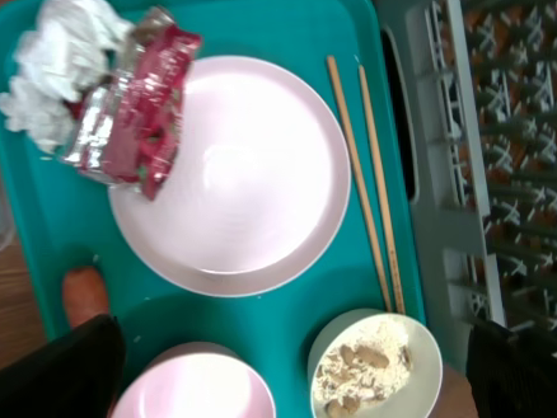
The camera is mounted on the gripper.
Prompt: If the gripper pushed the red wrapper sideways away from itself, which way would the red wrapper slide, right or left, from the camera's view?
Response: left

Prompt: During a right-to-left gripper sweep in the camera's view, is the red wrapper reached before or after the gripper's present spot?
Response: after

